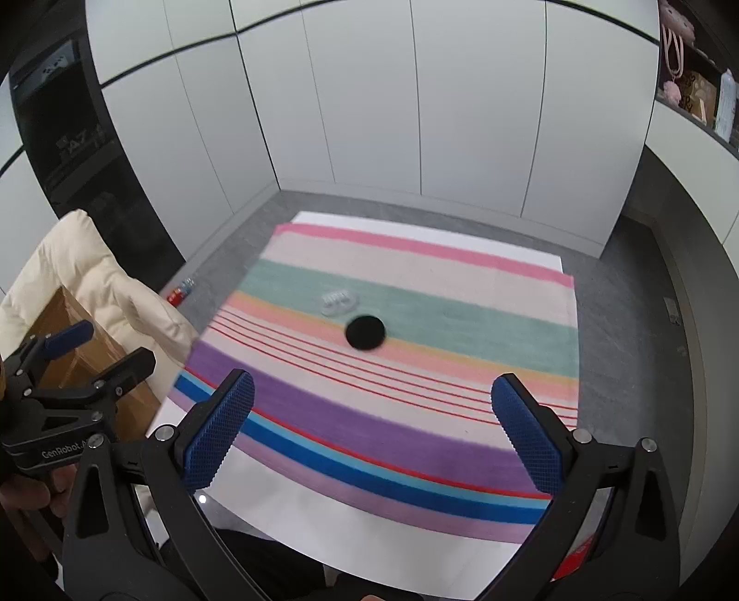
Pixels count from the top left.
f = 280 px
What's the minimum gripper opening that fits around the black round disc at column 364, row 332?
about 53 mm
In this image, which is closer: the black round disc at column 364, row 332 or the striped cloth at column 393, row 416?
the striped cloth
